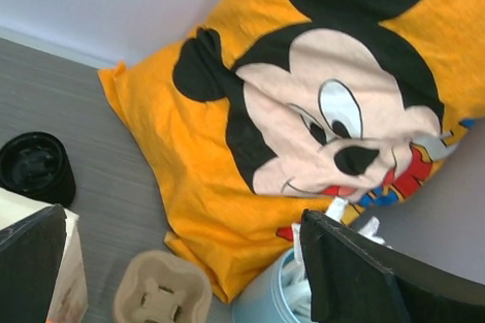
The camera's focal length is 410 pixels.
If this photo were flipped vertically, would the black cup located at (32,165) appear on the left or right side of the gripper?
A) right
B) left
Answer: B) left
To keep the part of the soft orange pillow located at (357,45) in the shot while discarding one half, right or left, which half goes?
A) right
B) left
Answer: B) left
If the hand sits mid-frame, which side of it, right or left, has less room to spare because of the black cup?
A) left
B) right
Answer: A) left
